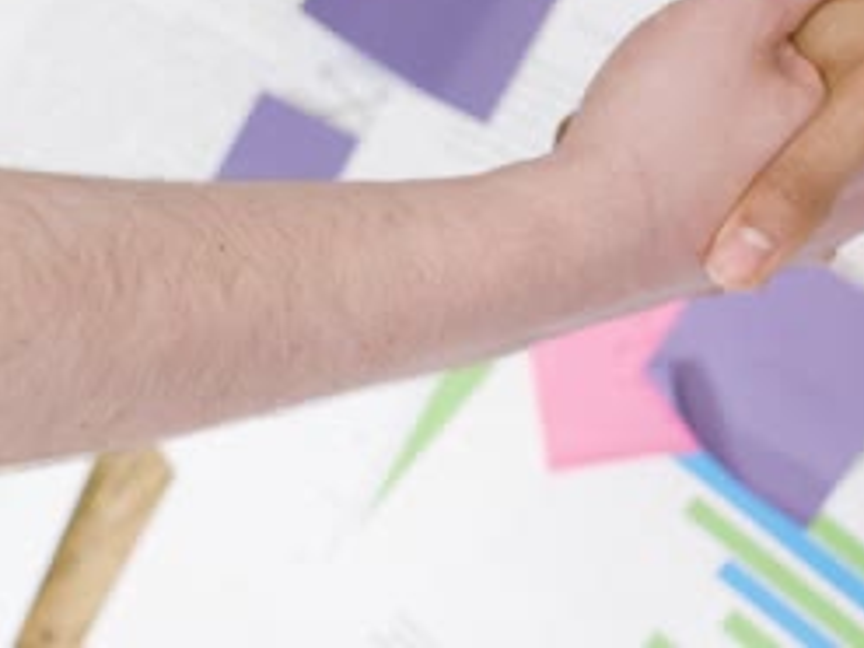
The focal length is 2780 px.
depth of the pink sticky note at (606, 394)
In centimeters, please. Around 88.7 centimeters.
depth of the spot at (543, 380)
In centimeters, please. Around 89.3 centimeters.
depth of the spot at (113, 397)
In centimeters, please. Around 70.0 centimeters.
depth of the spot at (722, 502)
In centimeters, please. Around 87.6 centimeters.
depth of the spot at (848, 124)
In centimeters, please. Around 80.1 centimeters.
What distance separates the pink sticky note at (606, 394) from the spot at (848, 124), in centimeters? ~14.0 centimeters
